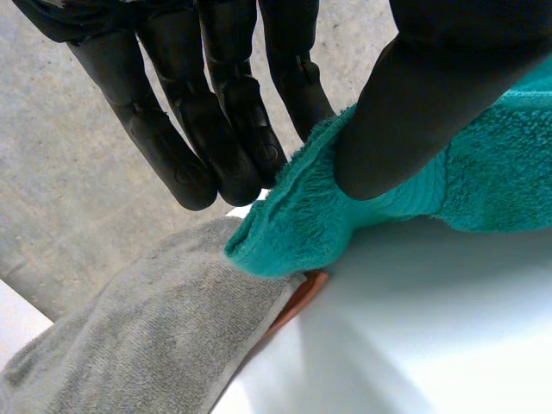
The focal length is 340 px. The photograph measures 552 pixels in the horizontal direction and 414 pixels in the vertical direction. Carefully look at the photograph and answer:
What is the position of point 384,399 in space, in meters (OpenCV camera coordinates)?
(0.063, 0.111, 0.196)

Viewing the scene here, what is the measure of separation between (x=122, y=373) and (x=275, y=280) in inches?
5.39

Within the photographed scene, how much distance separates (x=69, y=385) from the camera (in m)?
0.250

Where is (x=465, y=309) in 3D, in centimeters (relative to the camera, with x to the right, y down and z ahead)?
(12.1, 6.4, 21.6)

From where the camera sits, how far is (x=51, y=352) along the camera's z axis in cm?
34.0

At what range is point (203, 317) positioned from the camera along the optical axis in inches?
11.07

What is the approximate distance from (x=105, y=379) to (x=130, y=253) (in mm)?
359

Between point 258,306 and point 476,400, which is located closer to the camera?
point 476,400

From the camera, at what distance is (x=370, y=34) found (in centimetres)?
65.0

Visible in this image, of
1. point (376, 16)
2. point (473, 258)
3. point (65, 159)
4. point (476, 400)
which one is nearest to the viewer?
point (476, 400)

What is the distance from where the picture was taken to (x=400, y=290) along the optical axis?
0.256 metres

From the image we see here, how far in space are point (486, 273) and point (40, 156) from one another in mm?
585

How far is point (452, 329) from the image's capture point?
0.210m

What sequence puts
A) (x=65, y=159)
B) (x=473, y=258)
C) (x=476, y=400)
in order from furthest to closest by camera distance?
(x=65, y=159) → (x=473, y=258) → (x=476, y=400)

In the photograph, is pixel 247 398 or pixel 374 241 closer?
pixel 247 398

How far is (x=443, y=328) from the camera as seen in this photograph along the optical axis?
0.701 ft

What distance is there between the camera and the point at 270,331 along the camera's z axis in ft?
0.932

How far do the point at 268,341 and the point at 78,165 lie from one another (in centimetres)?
43.1

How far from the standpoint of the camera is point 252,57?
1.917 feet

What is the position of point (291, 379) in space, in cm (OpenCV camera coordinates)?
(1.1, 12.1, 24.0)

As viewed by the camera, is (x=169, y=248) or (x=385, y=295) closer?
(x=385, y=295)

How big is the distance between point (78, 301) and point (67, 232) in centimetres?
12.3

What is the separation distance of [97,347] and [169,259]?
0.103 meters
